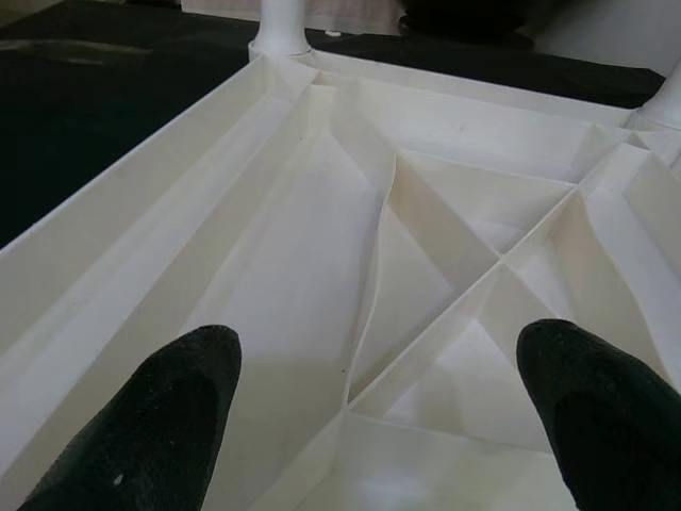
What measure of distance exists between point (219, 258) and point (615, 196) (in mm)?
225

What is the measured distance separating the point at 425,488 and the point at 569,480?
0.175 ft

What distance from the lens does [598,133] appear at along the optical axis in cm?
26.7

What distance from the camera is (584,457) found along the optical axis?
7.5 cm

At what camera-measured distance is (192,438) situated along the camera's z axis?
0.07 metres

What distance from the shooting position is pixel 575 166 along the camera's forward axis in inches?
10.75

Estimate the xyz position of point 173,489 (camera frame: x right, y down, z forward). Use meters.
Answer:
(-0.027, 0.038, 0.069)

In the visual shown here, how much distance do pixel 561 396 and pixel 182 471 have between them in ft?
0.23

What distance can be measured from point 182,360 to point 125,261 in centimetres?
8.9

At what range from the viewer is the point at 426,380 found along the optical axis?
153 mm

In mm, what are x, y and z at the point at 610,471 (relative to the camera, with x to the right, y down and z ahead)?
(43, 35, 70)

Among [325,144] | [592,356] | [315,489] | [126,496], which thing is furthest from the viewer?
[325,144]

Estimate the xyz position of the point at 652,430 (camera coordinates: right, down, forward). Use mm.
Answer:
(45, 26, 63)

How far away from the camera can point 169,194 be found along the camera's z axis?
185mm

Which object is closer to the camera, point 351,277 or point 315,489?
point 315,489

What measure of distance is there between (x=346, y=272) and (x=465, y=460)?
0.304 ft

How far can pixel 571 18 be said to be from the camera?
0.87m

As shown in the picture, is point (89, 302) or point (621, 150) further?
point (621, 150)

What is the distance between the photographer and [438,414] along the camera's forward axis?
0.14 meters

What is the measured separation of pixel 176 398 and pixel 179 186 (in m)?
0.14

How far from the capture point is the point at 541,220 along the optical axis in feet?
0.68

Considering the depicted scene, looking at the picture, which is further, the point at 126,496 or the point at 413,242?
the point at 413,242

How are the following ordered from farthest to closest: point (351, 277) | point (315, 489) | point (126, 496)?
1. point (351, 277)
2. point (315, 489)
3. point (126, 496)
